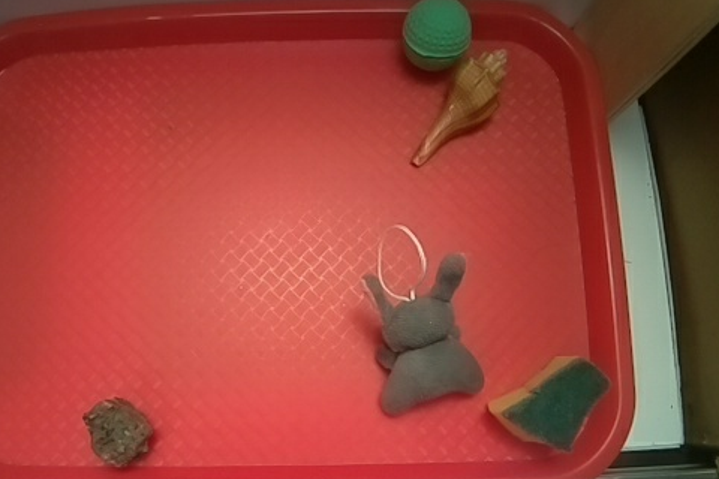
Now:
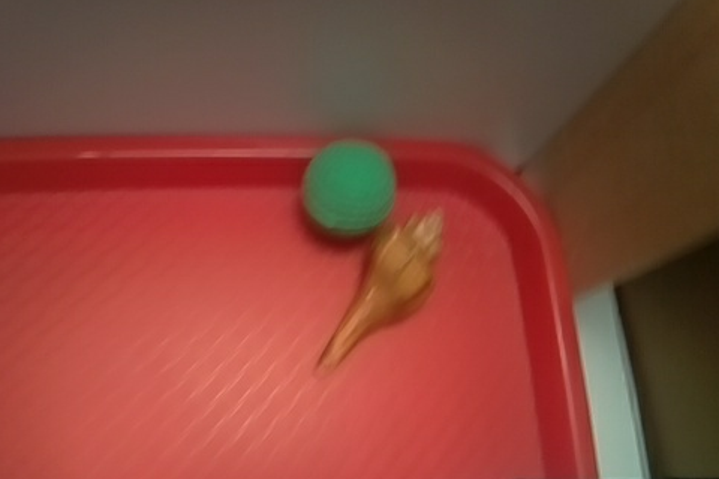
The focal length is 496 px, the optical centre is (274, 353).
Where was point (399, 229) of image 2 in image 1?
[473, 59]
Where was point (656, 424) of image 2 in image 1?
[675, 220]
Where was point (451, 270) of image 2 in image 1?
[514, 97]
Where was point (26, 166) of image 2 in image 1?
[204, 23]
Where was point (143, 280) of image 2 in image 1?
[286, 102]
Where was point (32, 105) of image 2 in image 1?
out of view
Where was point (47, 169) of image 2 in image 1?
[218, 25]
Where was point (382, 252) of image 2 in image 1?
[461, 75]
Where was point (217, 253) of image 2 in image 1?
[339, 84]
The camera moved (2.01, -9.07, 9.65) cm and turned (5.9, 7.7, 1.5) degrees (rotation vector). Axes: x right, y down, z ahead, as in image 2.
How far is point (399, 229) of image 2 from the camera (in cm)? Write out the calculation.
Same point in image 1: (473, 59)
Lens distortion: too large to triangulate
Depth by eye: about 20.5 cm
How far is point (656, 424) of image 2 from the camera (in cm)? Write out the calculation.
Same point in image 1: (675, 220)
Lens distortion: too large to triangulate
Depth by eye: about 22.5 cm
